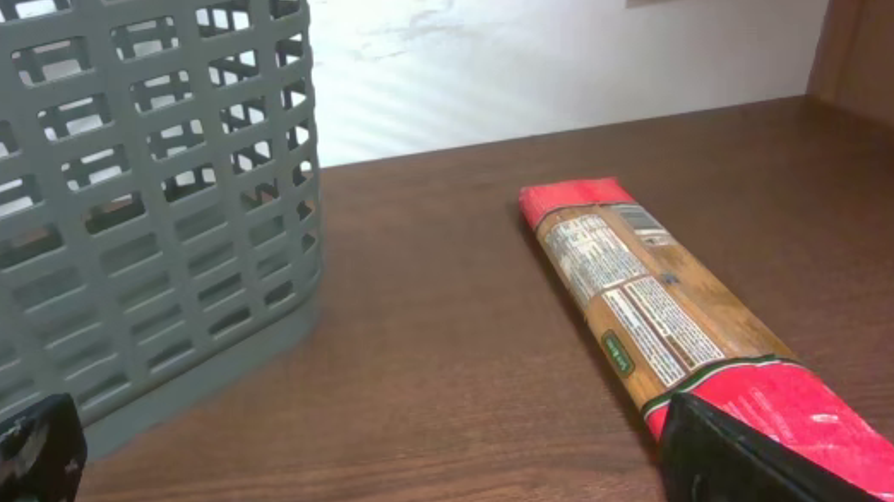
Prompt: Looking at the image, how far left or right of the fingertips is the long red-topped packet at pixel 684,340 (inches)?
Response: right 6.2

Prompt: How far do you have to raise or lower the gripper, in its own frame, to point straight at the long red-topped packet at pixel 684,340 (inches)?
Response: down 4.1

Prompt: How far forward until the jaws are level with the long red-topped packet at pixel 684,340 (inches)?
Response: 6.5

